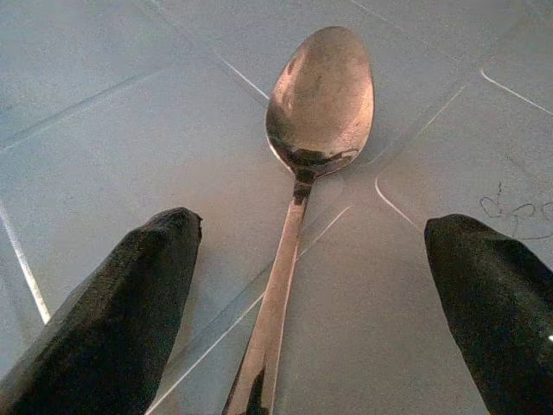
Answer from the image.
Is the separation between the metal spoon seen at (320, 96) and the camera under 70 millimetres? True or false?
False.

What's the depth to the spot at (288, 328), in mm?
101 millimetres.

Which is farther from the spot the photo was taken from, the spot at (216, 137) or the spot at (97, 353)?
The spot at (216, 137).

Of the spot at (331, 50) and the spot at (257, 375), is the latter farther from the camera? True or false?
False.

